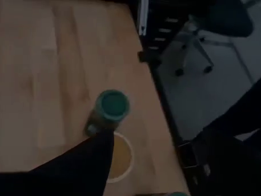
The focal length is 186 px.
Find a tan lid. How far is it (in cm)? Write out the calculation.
Position in the image: (120, 157)
Endpoints: (119, 180), (125, 137)
Apparent size = sqrt((125 - 119)**2 + (180 - 137)**2) = 43 px
Actual size ~ 4.9 cm
Depth = focal length * actual size / apparent size = 186 * 4.9 / 43 = 21.2 cm
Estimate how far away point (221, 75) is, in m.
2.01
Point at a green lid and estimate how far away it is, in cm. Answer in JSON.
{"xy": [112, 106], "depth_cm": 24.7}
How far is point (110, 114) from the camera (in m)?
0.24
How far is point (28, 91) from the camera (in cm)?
31.5
